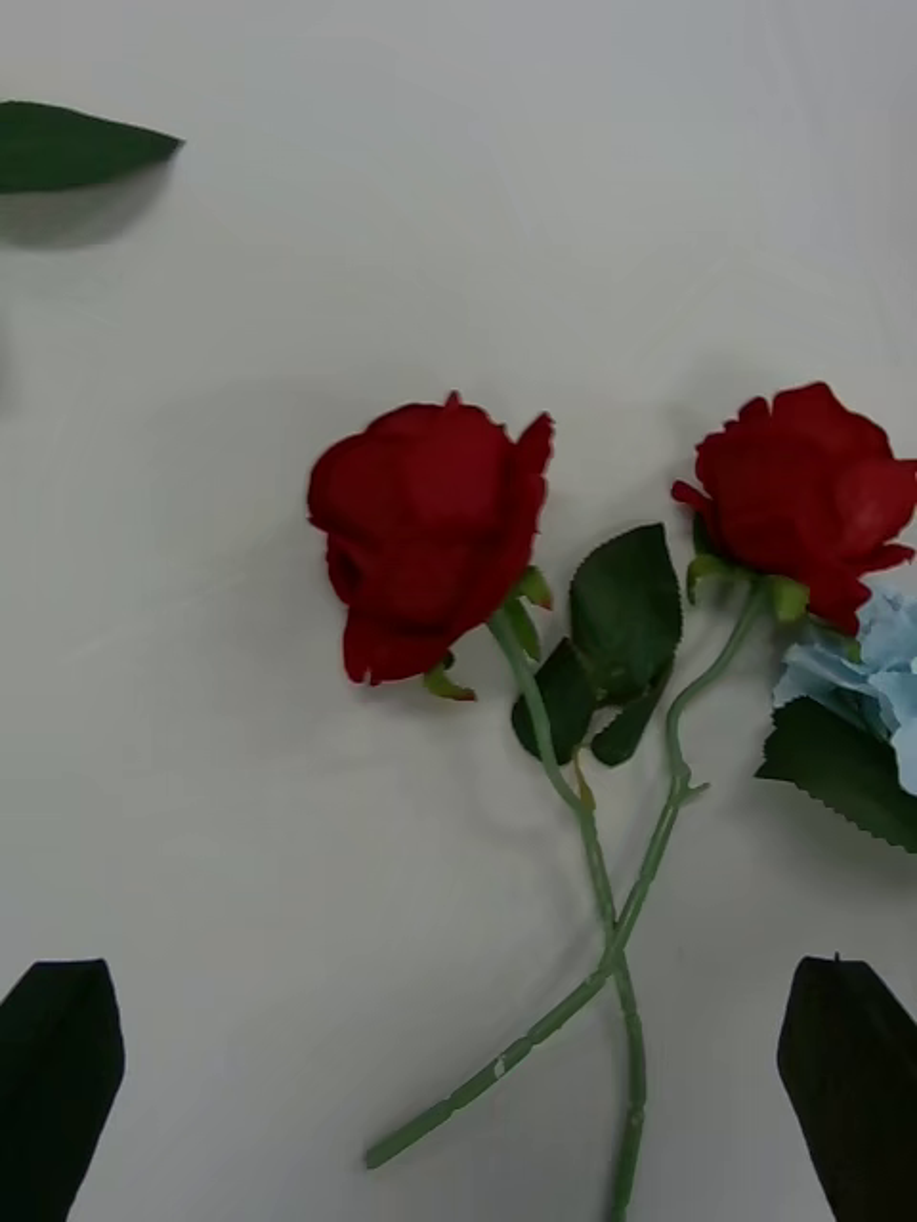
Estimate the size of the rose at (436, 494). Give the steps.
Real size: about 6.9 cm
Edges: (414, 402), (468, 629)
Size in the image = sqrt((468 - 414)^2 + (629 - 402)^2) = 233 px
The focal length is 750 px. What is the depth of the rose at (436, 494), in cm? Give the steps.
Depth = focal length * real size / size in the image = 750 * 6.9 / 233 = 22.2 cm
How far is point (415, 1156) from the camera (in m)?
0.242
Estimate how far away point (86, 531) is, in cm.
24.2
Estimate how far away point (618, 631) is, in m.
0.269
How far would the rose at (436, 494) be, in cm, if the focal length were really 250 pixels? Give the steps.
Depth = focal length * real size / size in the image = 250 * 6.9 / 233 = 7.4 cm
